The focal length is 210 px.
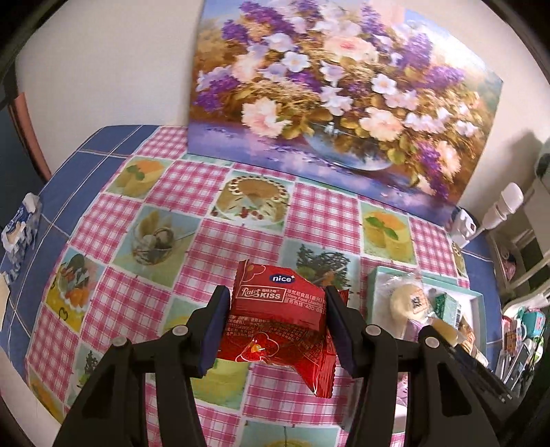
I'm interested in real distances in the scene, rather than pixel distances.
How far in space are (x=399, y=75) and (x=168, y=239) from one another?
0.451m

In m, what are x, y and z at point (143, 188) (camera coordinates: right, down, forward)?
(-0.242, -0.088, 0.330)

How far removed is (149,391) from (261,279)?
0.220 metres

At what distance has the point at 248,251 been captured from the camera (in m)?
0.289

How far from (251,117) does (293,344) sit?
0.354m

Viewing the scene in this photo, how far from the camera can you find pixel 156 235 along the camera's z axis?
284mm

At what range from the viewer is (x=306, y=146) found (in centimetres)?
34.5

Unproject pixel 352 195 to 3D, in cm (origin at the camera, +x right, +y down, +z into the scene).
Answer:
(14.8, -7.7, 37.8)

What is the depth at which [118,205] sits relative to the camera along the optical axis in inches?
11.93

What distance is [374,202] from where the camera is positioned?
378mm

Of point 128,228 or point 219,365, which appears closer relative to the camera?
point 219,365

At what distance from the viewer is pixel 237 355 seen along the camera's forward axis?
98mm

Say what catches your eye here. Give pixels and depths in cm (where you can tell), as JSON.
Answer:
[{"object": "blue-white tissue pack", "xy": [21, 234]}, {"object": "large flower painting", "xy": [330, 100], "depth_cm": 28.4}, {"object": "tray", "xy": [478, 297]}]

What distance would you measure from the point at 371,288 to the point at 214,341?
23.4 cm

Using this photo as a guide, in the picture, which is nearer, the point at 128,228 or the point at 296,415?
the point at 296,415

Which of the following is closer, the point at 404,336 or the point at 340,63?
the point at 404,336

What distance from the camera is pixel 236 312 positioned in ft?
0.336

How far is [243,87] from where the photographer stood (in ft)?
0.965
